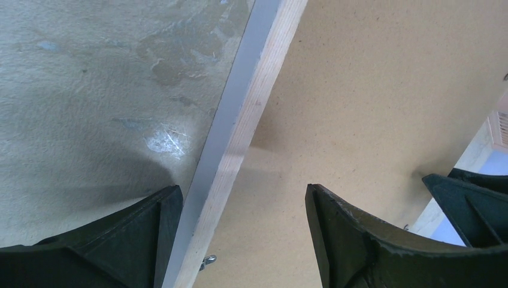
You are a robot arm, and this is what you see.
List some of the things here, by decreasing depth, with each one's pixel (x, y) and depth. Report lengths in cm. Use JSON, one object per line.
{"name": "black plastic part", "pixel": [476, 205], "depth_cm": 23.4}
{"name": "wooden strip", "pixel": [283, 29], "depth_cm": 12.6}

